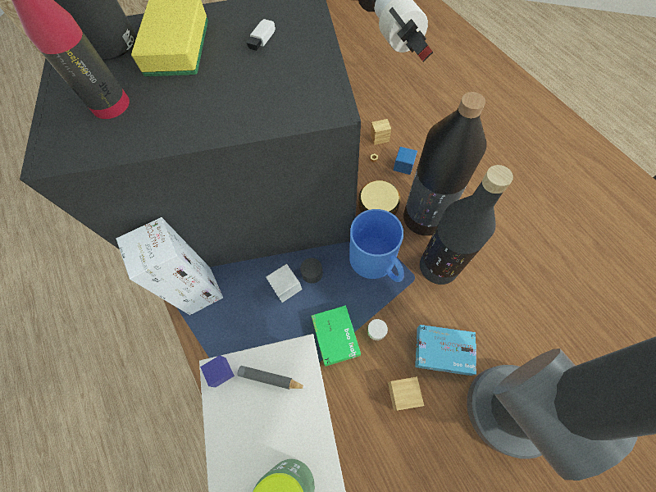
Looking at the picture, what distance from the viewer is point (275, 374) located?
1.722 feet

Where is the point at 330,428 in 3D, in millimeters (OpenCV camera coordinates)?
(3, 256, 503)

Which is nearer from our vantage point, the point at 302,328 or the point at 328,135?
the point at 328,135

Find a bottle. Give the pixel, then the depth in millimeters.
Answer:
(446, 165), 524 millimeters

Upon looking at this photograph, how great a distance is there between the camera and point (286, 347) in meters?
0.55

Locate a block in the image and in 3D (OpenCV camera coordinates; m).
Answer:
(380, 131), at (0.117, -0.253, 0.793)

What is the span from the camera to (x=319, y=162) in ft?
1.58

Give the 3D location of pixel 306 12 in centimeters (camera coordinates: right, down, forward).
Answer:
(-3.1, -33.8, 51.9)

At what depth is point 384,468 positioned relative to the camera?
56.7cm

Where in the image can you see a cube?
(216, 371)

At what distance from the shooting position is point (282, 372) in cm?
53.6

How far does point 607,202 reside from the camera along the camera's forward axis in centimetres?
74.3

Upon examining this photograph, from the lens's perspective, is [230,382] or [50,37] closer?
[50,37]

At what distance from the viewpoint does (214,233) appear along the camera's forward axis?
0.60 meters

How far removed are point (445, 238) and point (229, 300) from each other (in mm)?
413

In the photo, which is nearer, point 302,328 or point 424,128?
point 302,328

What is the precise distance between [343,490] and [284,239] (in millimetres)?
401

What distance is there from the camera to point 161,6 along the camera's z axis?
0.48 metres

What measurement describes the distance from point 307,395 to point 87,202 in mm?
399

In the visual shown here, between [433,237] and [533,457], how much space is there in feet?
1.18
